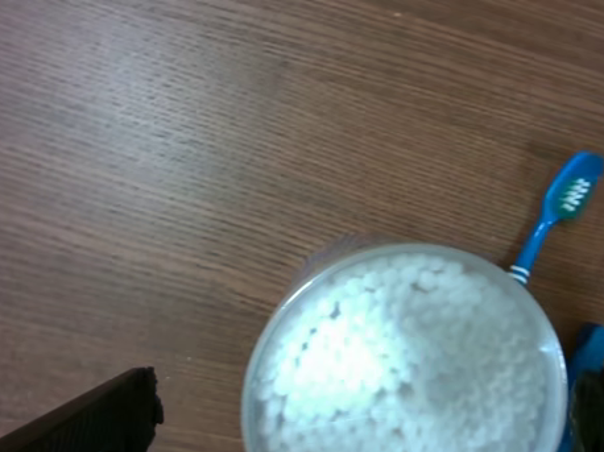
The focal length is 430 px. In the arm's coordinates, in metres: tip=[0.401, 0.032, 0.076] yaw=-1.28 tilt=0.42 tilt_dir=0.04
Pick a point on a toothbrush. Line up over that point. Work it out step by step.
Toothbrush: pixel (569, 191)
Spot straight below the gripper: (358, 376)
Offset right in the image ~ 0.093 m
Offset up in the image ~ 0.049 m
Image right, in the arm's axes = (cos(yaw), sin(yaw)) = (cos(-1.28), sin(-1.28)) = (0.287, -0.958)
Image up, in the arm's axes = (-sin(yaw), cos(yaw)) = (0.958, 0.287)
Move = offset right * image right + offset up * image up = 0.093 * (0.287, -0.958) + 0.049 * (0.958, 0.287) = (0.074, -0.075) m
New position = tip + move = (0.401, 0.032) + (0.074, -0.075) = (0.475, -0.043) m
Length of the move = sqrt(0.074**2 + (-0.075)**2) = 0.105 m
Already lined up (within 0.02 m)? 0.105 >= 0.02, so no
